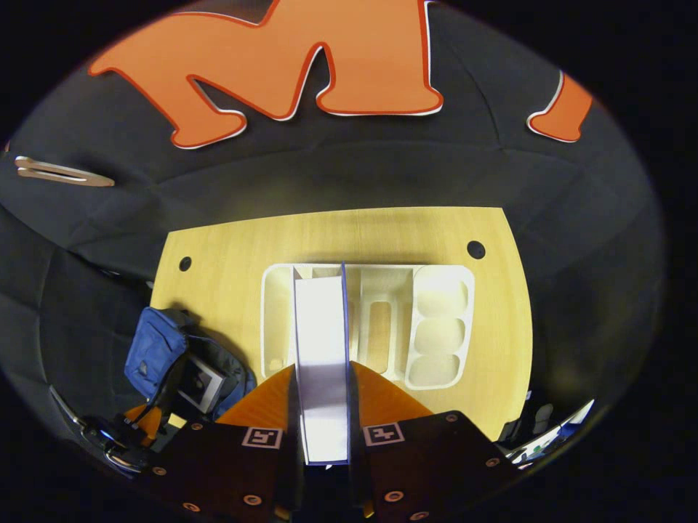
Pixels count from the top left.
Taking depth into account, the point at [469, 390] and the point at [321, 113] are 62.0 cm apart.
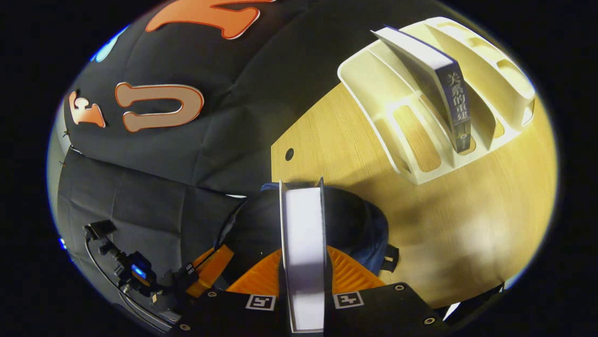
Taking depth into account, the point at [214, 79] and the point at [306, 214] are 46.1 cm apart.
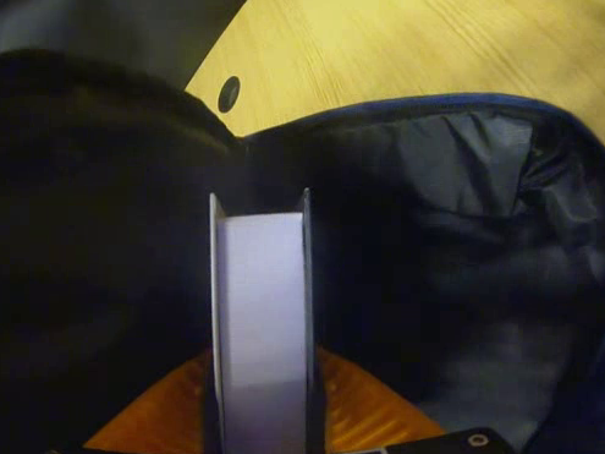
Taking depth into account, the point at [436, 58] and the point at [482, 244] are 15.5 cm apart.
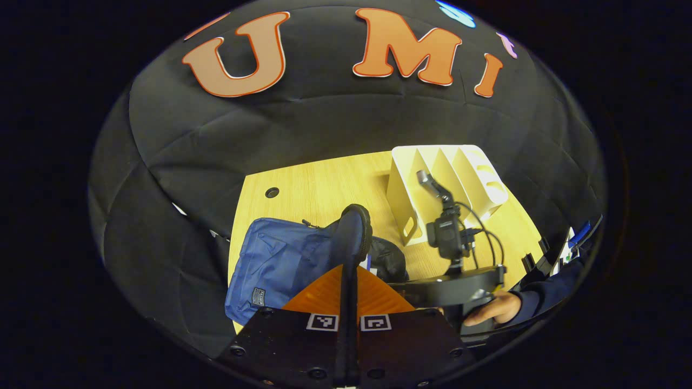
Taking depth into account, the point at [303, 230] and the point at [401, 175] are 30.3 cm apart.
